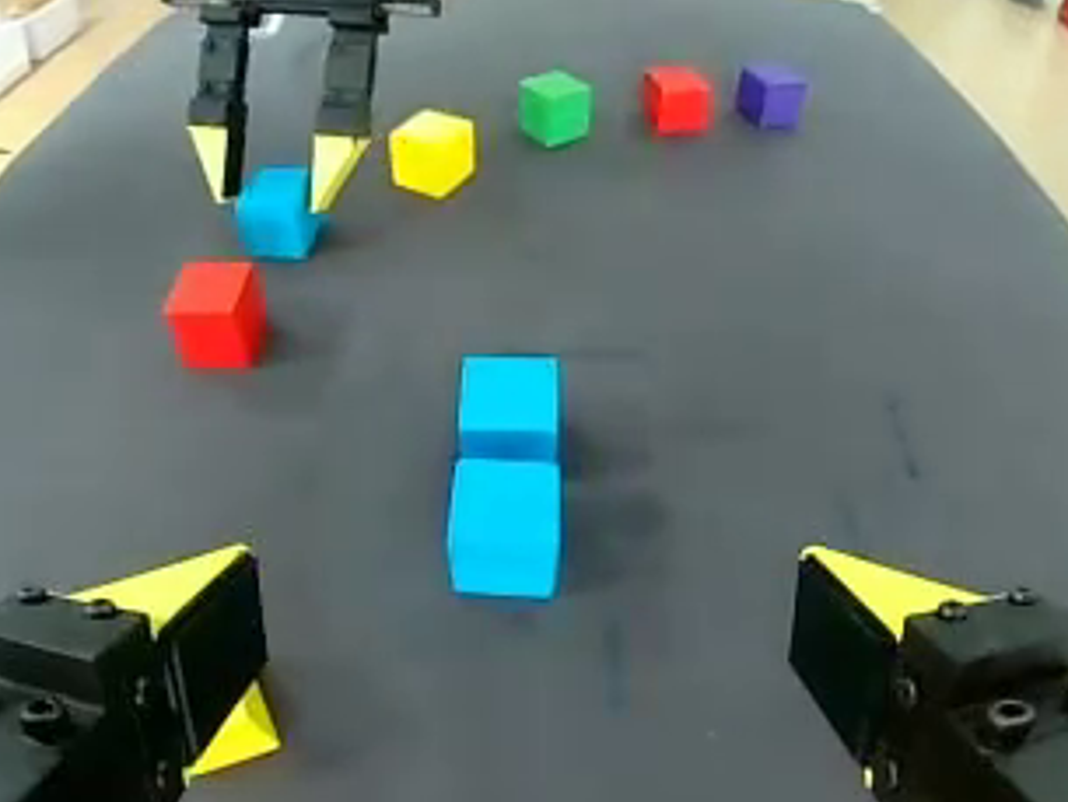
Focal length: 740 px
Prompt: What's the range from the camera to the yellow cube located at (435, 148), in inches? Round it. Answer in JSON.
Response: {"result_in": 14}

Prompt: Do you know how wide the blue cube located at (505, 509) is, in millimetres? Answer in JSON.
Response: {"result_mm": 30}

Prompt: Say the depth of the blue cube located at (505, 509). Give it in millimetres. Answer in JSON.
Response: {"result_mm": 197}

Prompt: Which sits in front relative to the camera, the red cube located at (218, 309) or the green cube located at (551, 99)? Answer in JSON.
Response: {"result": "red cube"}

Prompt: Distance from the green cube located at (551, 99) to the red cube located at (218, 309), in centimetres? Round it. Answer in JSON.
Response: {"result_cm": 21}

